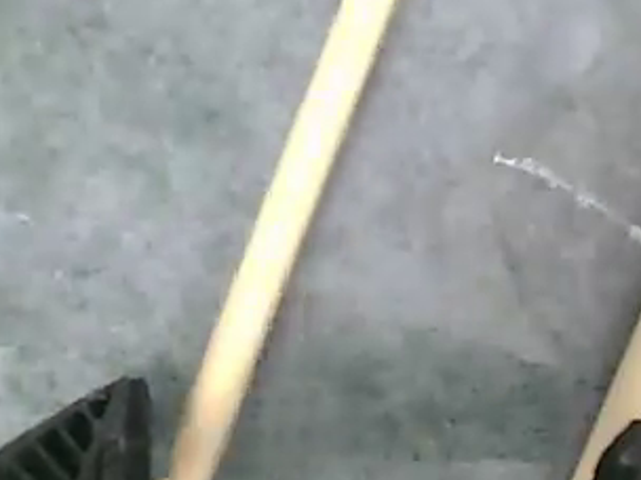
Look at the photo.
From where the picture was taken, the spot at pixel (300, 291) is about 12 cm away.
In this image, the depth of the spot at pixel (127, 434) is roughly 11 cm.
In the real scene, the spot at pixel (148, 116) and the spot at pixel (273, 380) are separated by 4 cm, point to point.
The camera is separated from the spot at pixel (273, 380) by 12 cm.
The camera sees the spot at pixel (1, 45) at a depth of 11 cm.
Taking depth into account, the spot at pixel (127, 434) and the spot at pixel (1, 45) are 5 cm apart.
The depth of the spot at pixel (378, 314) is 12 cm.
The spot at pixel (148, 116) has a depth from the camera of 12 cm.
